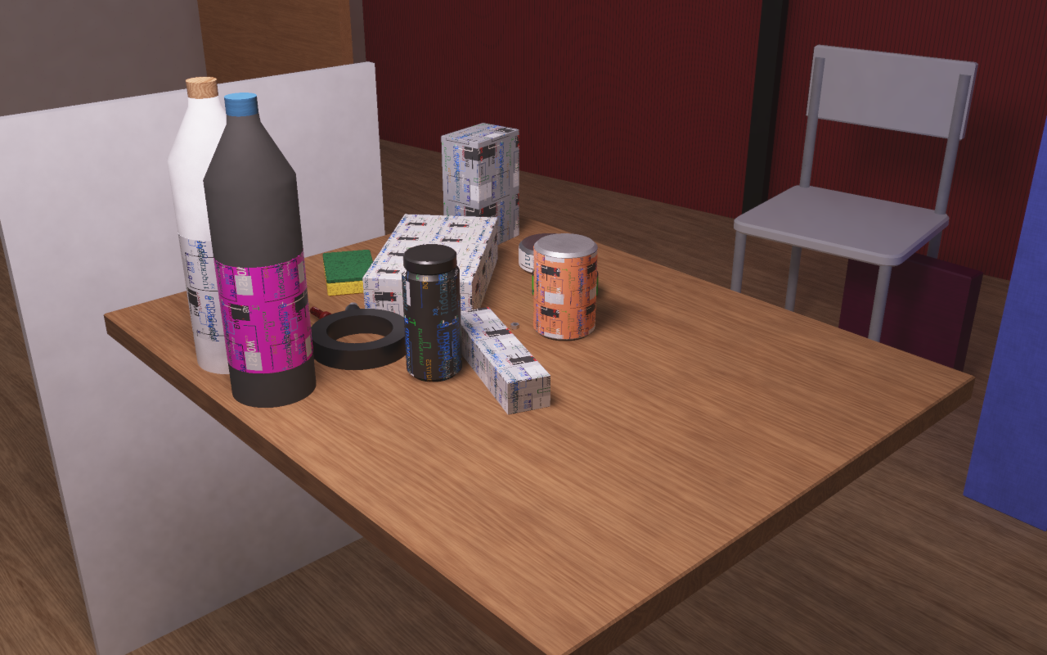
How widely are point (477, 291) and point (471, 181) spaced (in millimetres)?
234

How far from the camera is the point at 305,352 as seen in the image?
1046mm

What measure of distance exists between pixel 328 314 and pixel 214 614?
971mm

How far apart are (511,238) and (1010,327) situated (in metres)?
1.191

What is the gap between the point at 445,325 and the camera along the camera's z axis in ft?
3.488

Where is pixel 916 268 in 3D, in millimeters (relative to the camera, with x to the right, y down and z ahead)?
(1030, -155, 2647)

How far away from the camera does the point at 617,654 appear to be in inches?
72.21

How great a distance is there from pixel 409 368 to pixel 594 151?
3.379 meters

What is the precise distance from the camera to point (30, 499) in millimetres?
2274

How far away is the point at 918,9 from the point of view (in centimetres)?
334.1

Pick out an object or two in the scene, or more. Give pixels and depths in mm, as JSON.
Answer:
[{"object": "sponge", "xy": [346, 271], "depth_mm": 1319}, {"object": "bottle", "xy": [259, 262], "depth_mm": 975}]

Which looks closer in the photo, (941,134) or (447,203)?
(447,203)

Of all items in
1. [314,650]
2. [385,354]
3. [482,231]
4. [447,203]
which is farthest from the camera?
[314,650]

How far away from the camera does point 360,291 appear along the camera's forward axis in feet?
4.299

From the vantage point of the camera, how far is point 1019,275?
2047 millimetres

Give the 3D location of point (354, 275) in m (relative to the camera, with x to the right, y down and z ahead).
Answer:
(-0.218, -0.067, 1.306)

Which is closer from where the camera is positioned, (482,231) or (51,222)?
(482,231)

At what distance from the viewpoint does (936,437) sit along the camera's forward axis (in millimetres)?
2519
